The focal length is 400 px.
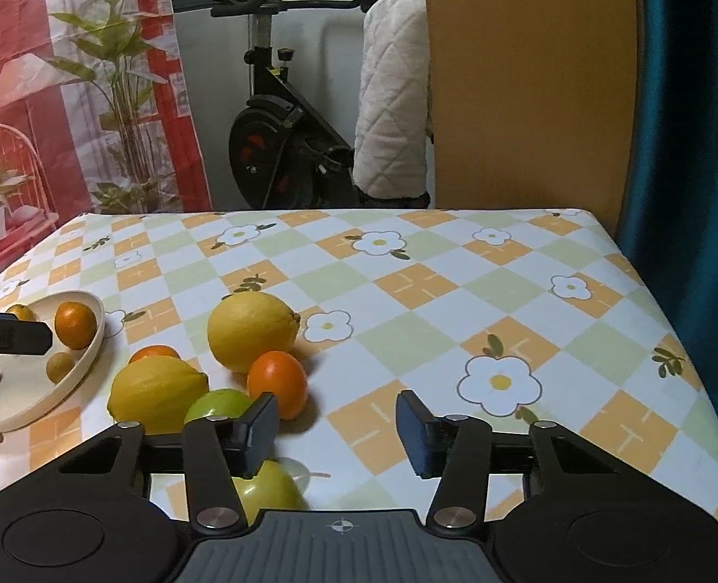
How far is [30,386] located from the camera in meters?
0.272

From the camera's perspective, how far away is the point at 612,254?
38.9 cm

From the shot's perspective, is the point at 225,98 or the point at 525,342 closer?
the point at 525,342

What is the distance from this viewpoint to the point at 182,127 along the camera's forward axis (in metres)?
1.103

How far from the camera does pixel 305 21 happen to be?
128.7 cm

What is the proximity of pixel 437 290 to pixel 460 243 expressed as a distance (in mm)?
91

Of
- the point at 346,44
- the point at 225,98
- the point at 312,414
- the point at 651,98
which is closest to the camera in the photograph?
the point at 312,414

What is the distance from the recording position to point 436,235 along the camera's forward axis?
43.6 centimetres

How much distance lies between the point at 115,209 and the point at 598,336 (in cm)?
121.6

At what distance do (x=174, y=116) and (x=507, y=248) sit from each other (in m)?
1.101

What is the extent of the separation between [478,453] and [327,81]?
61.41 inches

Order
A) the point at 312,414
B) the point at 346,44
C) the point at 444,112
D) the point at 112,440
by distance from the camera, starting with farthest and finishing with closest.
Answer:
the point at 346,44 > the point at 444,112 > the point at 312,414 > the point at 112,440

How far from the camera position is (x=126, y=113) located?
948mm

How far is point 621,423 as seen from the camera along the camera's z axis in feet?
0.684

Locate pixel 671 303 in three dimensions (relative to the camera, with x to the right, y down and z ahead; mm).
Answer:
(370, 10, 370)

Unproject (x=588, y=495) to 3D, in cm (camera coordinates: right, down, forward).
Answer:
(4.1, 3.5, 5.5)

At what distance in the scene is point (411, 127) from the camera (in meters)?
0.759

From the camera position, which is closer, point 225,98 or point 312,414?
point 312,414

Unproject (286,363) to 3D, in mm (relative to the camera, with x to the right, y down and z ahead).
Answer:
(-44, 44, 240)

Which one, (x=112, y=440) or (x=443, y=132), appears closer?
(x=112, y=440)

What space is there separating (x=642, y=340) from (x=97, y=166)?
1.253 metres

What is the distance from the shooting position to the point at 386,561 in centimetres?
4.6

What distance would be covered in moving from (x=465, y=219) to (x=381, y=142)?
394mm
